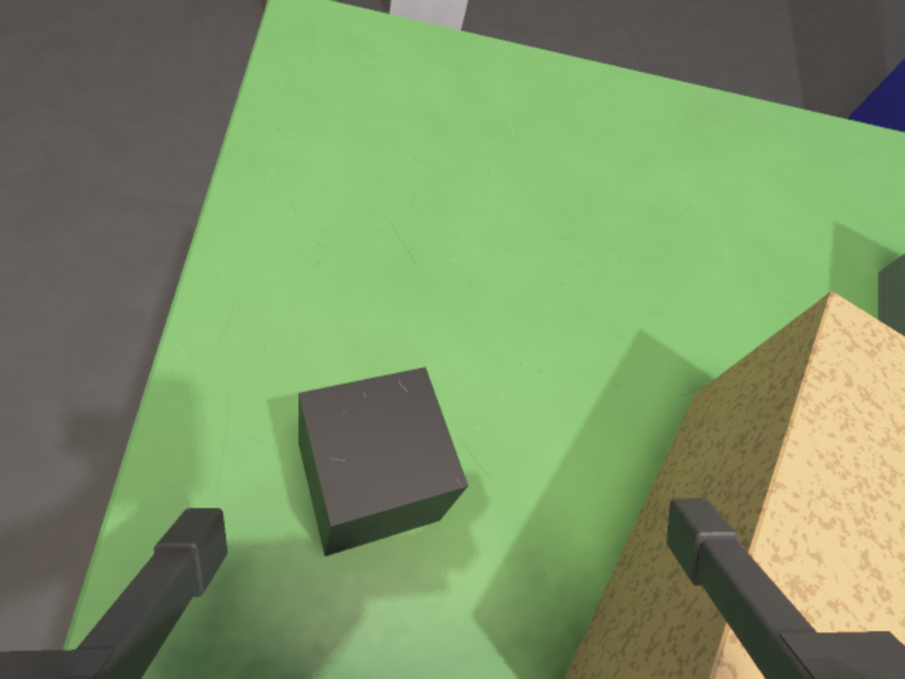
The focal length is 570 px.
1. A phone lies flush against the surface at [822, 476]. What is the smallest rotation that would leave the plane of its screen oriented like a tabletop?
approximately 0 deg
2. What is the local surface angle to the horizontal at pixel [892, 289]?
approximately 90 deg
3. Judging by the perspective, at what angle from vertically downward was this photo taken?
approximately 34 deg
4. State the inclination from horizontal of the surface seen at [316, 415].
approximately 0 deg
